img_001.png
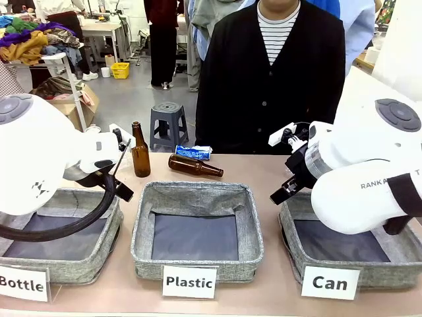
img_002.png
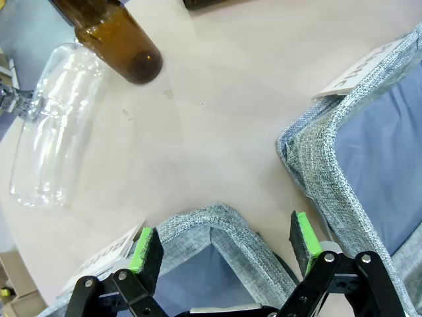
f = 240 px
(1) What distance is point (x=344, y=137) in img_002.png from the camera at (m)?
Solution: 0.225
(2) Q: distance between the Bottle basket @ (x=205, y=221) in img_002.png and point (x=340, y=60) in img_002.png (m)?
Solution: 0.236
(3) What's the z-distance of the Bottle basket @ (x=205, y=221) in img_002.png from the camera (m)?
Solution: 0.188
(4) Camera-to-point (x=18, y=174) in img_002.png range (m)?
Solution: 0.304
